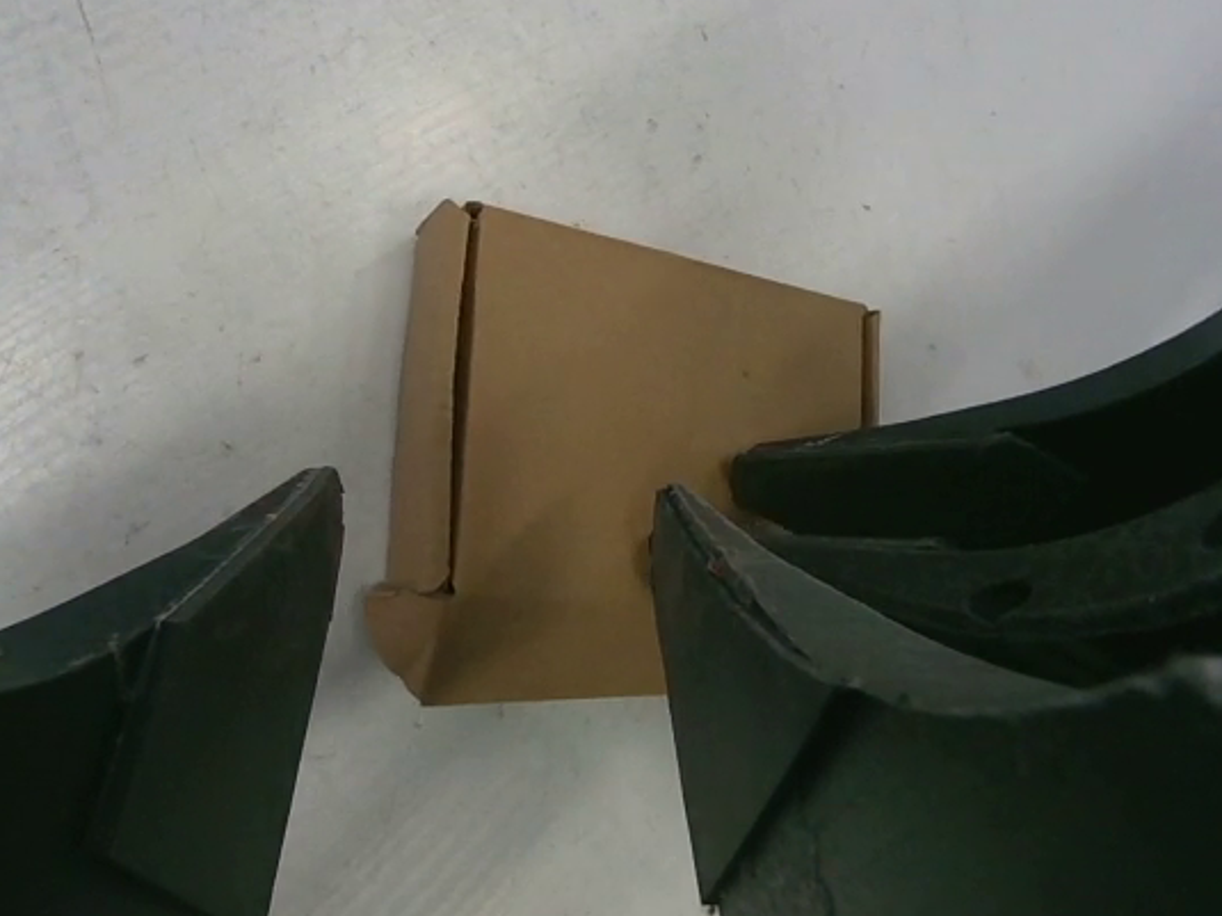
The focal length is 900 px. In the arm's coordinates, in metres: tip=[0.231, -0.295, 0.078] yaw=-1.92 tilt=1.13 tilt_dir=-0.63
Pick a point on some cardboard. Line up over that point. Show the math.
Cardboard: pixel (585, 371)
Going straight down, the gripper lands at: (367, 508)
Offset right in the image ≈ 0.039 m
Offset up in the image ≈ 0.030 m
Image right, in the arm's axes = (cos(yaw), sin(yaw)) = (cos(-1.92), sin(-1.92)) = (-0.342, -0.940)
Image up, in the arm's axes = (-sin(yaw), cos(yaw)) = (0.940, -0.342)
Move = offset right · image right + offset up · image up = 0.039 · (-0.342, -0.940) + 0.030 · (0.940, -0.342) = (0.015, -0.047) m
New position = tip + move = (0.231, -0.295) + (0.015, -0.047) = (0.246, -0.342) m
Distance to move = √(0.015² + (-0.047)²) = 0.049 m
Lined up already (within 0.02 m)? 0.049 ≥ 0.02, so no
